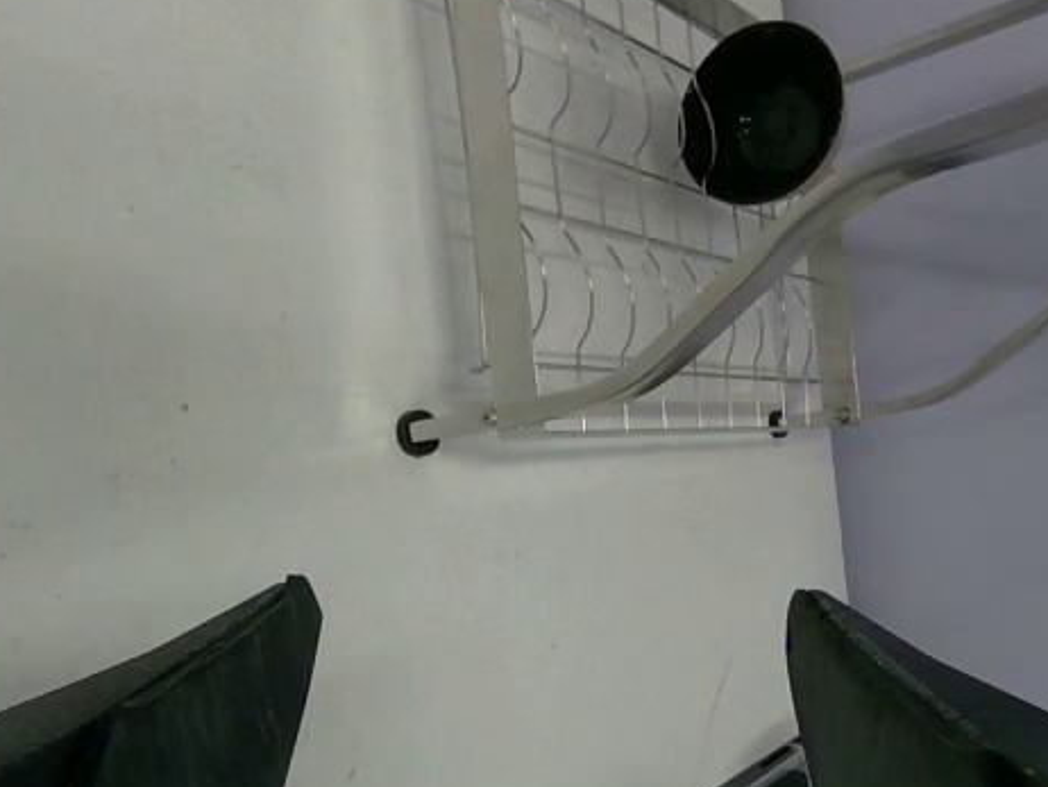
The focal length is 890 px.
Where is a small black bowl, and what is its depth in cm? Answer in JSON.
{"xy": [765, 96], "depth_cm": 58.3}
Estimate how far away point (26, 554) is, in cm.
31.3
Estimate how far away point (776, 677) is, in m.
0.706
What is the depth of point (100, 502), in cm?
33.4
